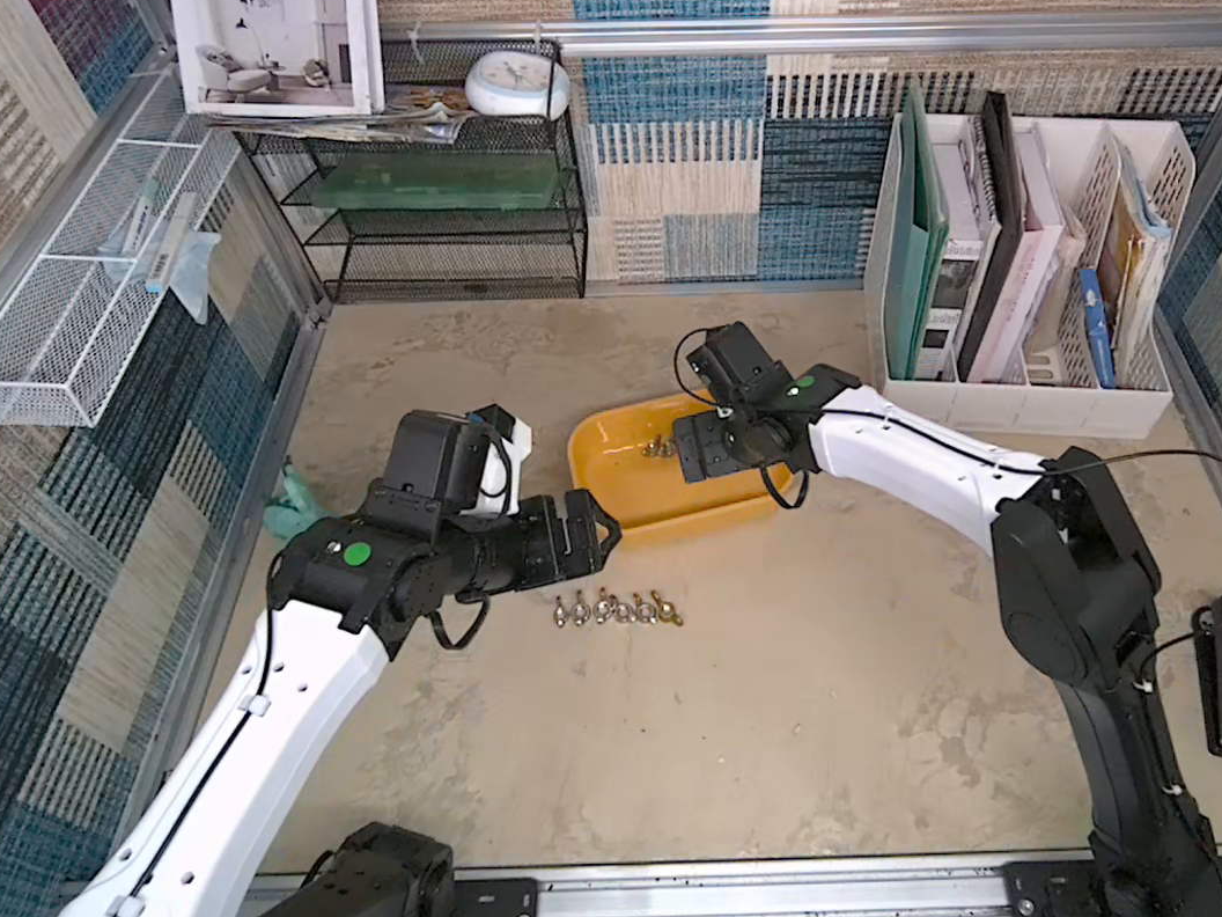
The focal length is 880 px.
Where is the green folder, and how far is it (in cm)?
(919, 248), 85.6 cm
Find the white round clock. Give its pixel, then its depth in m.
(498, 80), 0.918 m
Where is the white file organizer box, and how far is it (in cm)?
(1036, 265), 95.8 cm
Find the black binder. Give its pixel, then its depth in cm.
(994, 108), 97.2 cm
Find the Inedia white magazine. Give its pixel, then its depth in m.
(277, 8), 0.800 m
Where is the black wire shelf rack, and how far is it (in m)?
(373, 198), 0.951 m
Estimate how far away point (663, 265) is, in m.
1.245
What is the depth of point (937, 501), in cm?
60.4
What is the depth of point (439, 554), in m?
0.556
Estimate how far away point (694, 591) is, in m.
0.945
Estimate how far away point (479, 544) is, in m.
0.622
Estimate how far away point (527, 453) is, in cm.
72.4
